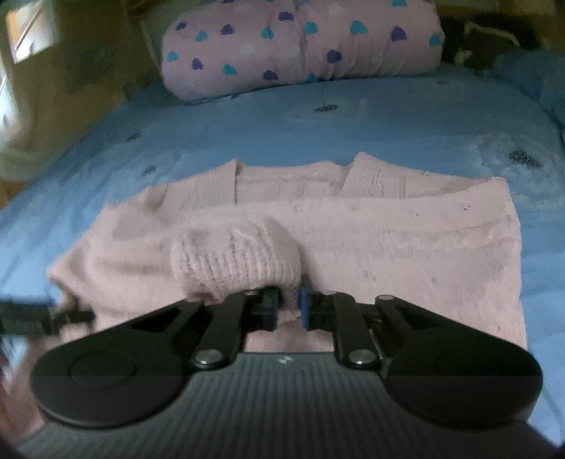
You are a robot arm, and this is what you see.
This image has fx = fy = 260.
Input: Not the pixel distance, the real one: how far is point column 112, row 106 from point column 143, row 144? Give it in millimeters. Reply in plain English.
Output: In the real scene, point column 112, row 106 and point column 143, row 144 are separated by 810 millimeters, point to point.
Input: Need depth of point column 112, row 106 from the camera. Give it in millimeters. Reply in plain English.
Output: Point column 112, row 106 is at a depth of 1053 millimeters.
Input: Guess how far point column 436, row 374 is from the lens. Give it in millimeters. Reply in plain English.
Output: Seen from the camera, point column 436, row 374 lies at a depth of 43 millimeters.
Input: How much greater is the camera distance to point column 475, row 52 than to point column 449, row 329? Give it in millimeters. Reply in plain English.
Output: Point column 475, row 52 is more remote from the camera than point column 449, row 329 by 532 millimeters.
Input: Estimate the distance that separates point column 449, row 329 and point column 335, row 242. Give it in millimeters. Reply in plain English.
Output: The vector from point column 449, row 329 to point column 335, row 242 has a length of 144 millimeters.
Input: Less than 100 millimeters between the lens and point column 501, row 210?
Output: no
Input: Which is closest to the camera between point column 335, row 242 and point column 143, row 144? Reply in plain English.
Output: Comparing point column 335, row 242 with point column 143, row 144, the nearer to the camera is point column 335, row 242.
